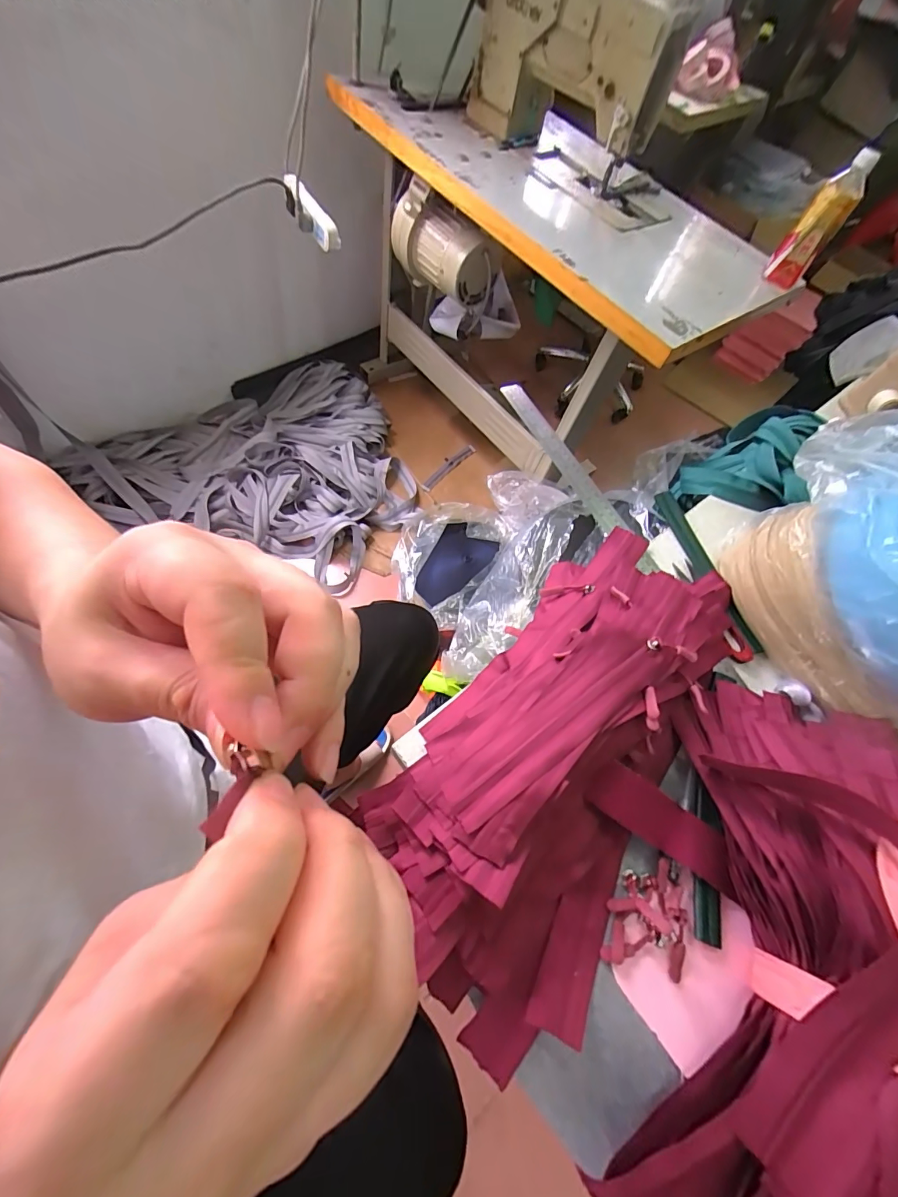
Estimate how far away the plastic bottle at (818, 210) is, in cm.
81.3
